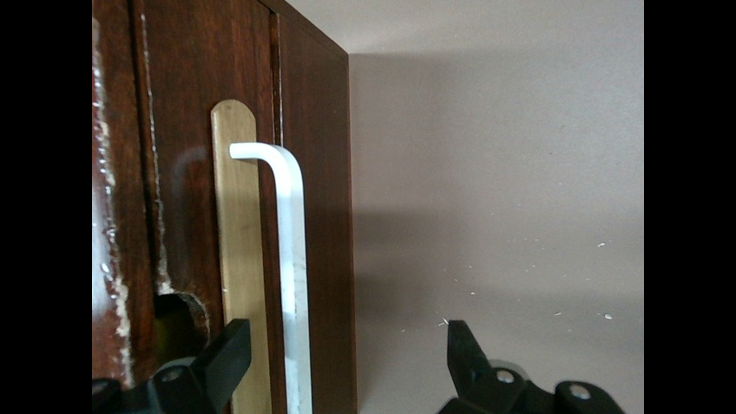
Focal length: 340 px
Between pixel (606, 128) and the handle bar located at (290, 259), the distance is 235 millimeters.
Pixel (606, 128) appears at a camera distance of 236 millimeters.
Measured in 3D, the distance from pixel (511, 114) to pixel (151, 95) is 234 millimeters.
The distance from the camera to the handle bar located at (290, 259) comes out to 155 millimeters.
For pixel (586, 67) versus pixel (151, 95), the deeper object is pixel (586, 67).
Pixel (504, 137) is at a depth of 260 millimeters.
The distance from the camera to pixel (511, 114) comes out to 257 millimeters.
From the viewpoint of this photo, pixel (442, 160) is 278 millimeters away.
